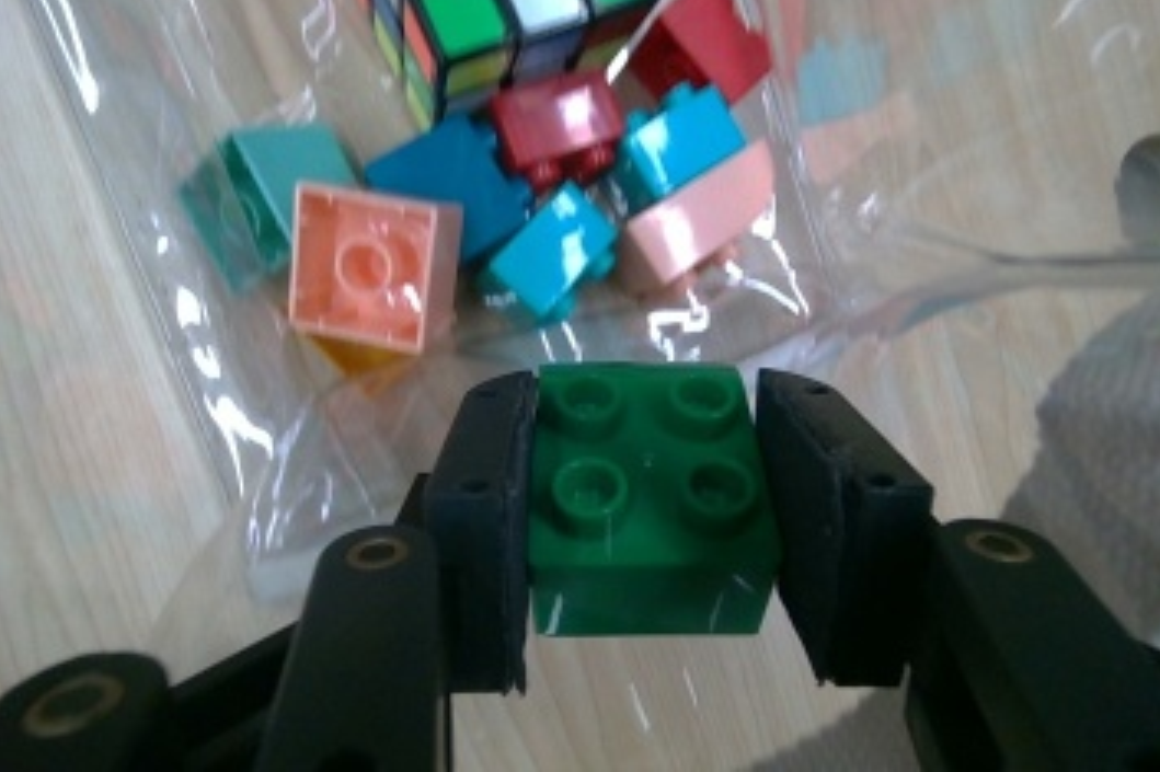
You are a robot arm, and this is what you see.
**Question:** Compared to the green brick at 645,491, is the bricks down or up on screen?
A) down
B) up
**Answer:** B) up

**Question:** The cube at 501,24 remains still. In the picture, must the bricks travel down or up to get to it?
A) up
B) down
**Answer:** A) up

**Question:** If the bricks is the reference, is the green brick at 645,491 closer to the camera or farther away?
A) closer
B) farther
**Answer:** A) closer

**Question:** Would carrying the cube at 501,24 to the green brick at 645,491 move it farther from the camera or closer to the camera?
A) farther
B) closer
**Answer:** B) closer

